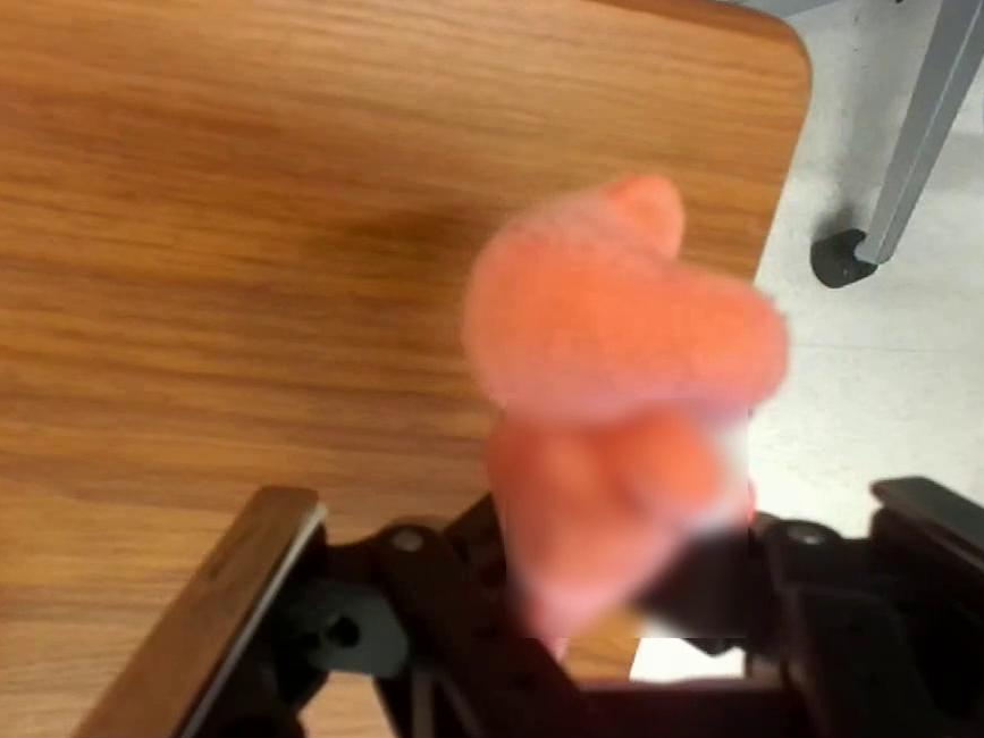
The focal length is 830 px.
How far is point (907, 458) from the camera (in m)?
1.178
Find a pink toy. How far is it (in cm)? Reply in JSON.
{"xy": [625, 344], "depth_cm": 12.5}
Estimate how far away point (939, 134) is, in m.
0.876
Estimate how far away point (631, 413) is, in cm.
12.7
